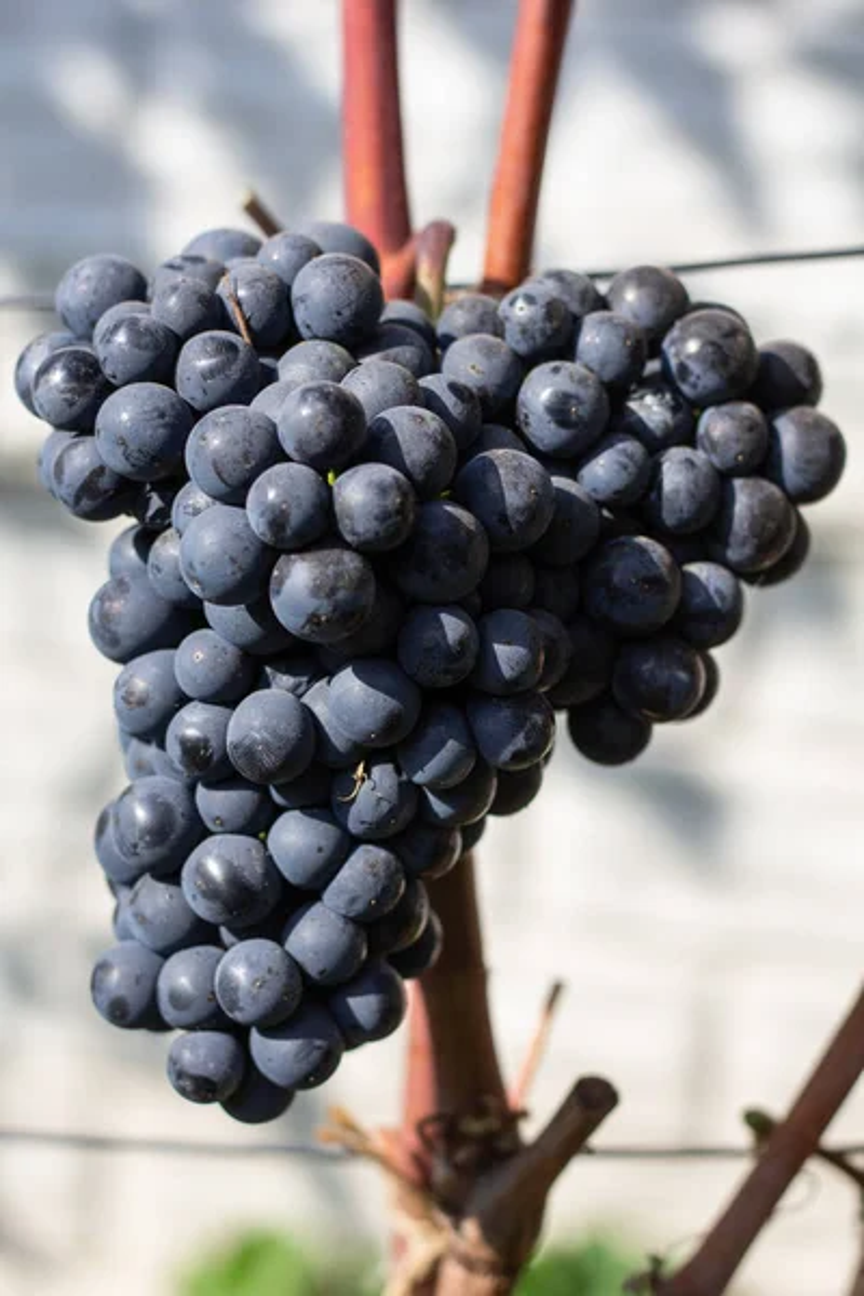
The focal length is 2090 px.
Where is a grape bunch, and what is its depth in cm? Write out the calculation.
Location: (385, 599)
Endpoints: (113, 1020), (638, 268)
Span in the image = √((638 − 113)² + (1020 − 268)²) = 917 px
Actual span ≈ 13.7 cm
Depth = focal length × actual span ÷ span in the image = 2090 × 13.7 ÷ 917 = 31.2 cm
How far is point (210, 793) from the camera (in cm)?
31.4
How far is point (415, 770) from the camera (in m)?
0.305
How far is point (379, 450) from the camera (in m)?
0.293
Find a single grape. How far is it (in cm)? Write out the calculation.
Location: (508, 497)
Endpoints: (478, 454), (534, 541)
Span in the image = √((534 − 478)² + (541 − 454)²) = 103 px
Actual span ≈ 1.5 cm
Depth = focal length × actual span ÷ span in the image = 2090 × 1.5 ÷ 103 = 30.4 cm
